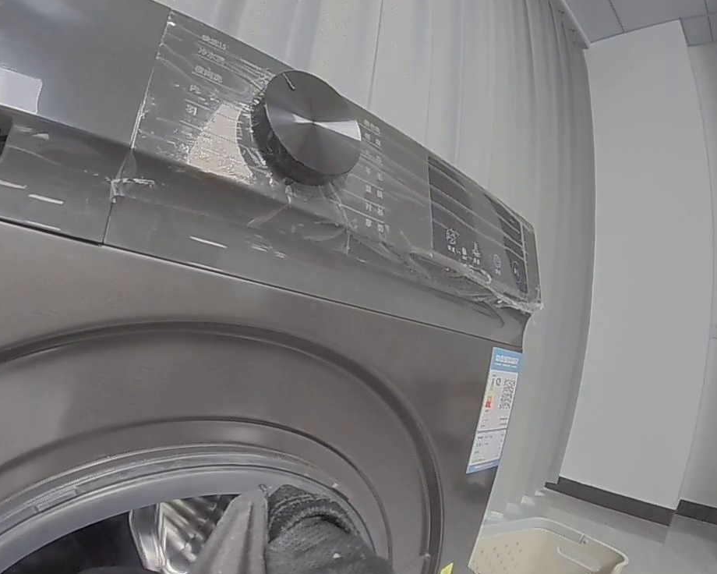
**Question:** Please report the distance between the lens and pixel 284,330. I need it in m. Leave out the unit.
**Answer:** 0.206

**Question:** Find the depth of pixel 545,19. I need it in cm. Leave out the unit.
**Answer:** 199.1

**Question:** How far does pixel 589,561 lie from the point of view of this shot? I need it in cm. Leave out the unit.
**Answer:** 77.3

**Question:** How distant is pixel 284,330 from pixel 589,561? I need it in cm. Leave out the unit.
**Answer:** 100.3

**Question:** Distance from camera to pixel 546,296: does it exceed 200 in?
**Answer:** Nope

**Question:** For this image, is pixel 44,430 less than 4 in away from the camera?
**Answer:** Nope

